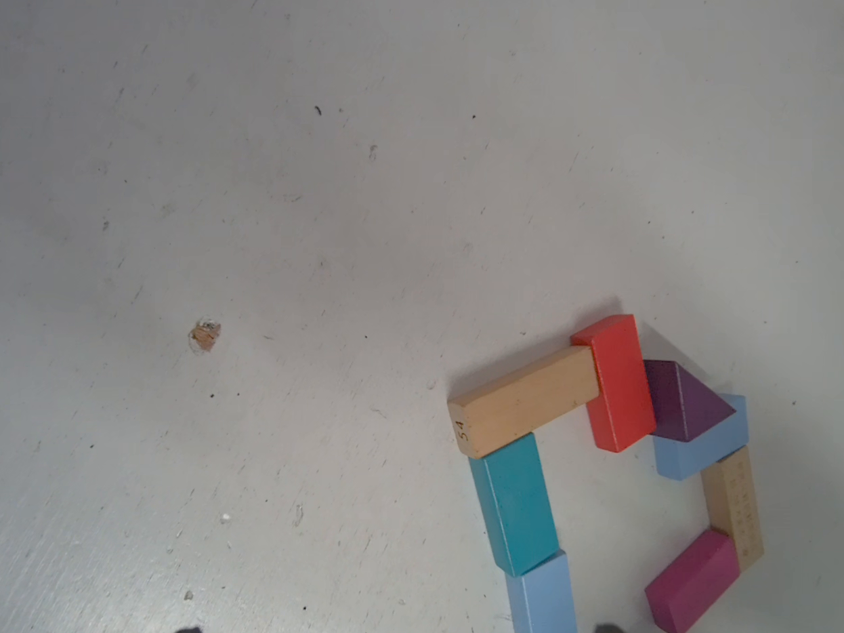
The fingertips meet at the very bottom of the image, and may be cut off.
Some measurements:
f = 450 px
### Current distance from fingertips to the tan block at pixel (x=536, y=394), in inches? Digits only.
5.9

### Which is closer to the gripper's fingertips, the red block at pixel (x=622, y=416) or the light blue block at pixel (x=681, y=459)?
red block

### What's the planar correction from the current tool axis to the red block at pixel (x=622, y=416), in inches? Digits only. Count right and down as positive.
+5.3, +1.5

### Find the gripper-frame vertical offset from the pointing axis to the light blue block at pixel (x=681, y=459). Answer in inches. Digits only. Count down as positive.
+2.8

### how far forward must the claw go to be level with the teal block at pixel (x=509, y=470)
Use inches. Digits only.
4.2

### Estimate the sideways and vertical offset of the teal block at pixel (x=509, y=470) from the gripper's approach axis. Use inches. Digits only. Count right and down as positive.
+2.7, +1.9

